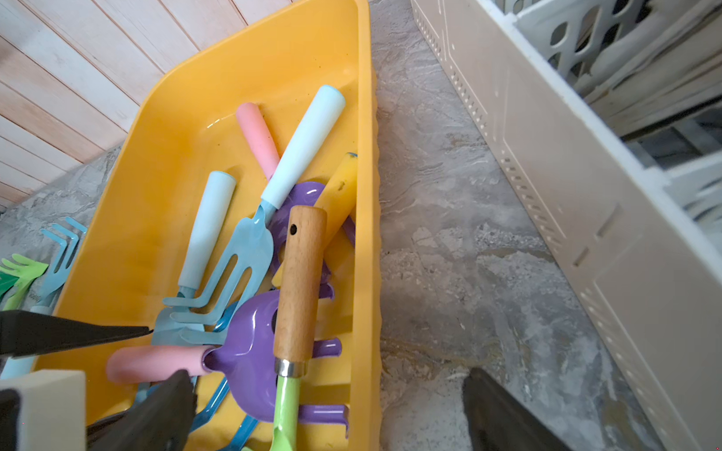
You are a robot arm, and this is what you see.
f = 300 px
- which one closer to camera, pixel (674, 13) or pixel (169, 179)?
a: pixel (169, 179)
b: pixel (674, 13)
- b
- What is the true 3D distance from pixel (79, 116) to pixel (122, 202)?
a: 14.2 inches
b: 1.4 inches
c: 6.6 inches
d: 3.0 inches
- a
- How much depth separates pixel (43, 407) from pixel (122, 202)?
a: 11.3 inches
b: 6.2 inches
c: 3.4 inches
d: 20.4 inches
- b
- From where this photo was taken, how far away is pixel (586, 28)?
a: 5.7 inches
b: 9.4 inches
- a
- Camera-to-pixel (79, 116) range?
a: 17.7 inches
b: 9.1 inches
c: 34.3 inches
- a
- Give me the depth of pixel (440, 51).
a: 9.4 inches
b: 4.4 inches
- a
